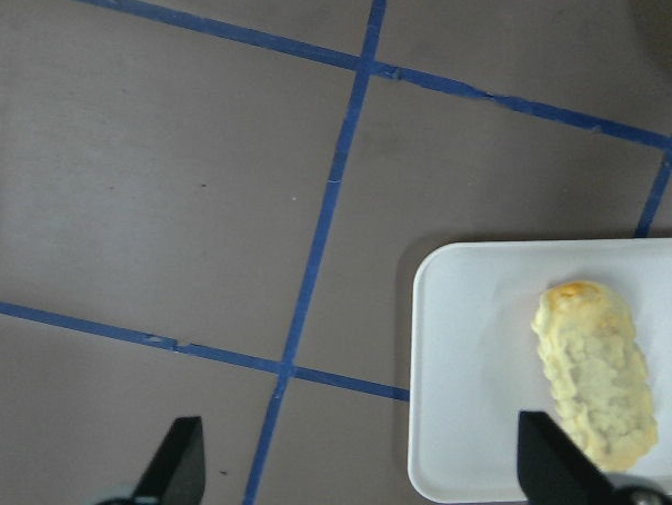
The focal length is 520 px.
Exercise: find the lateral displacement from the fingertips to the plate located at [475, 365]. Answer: Right 11.2 cm.
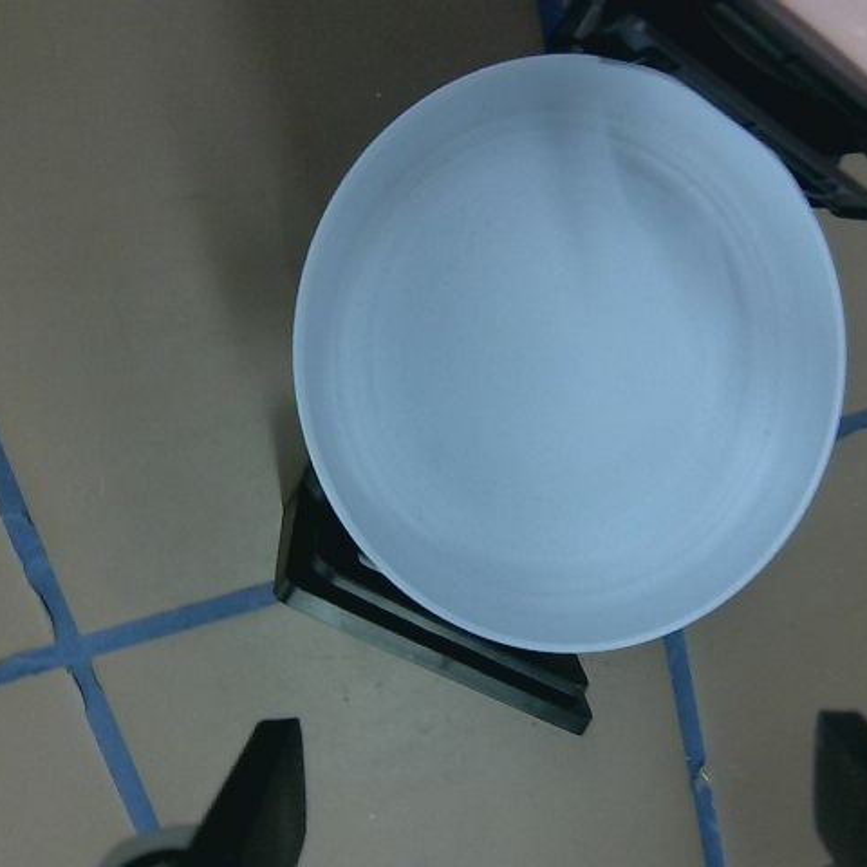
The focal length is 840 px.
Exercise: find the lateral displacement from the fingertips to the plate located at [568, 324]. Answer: Right 1.7 cm.
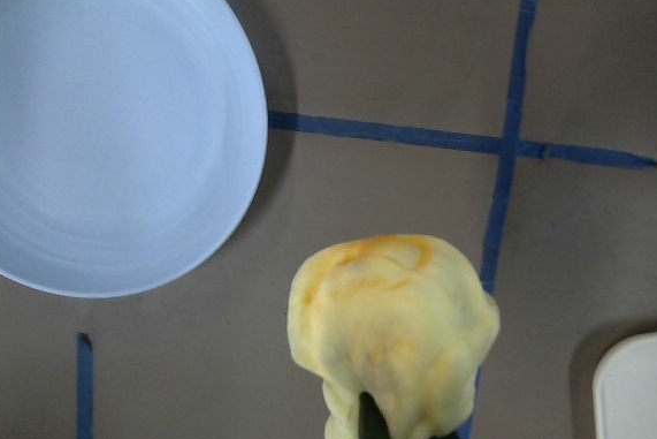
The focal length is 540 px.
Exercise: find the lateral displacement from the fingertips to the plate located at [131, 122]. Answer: Left 14.4 cm.
